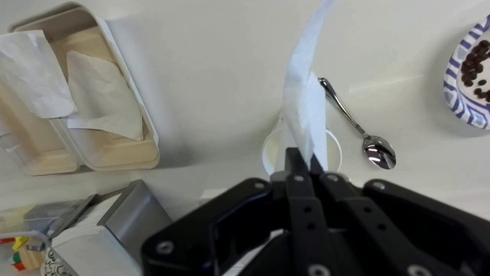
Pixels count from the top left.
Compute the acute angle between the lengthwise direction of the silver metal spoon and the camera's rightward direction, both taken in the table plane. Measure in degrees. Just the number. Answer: 40
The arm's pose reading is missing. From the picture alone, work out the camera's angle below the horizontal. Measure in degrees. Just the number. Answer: 59
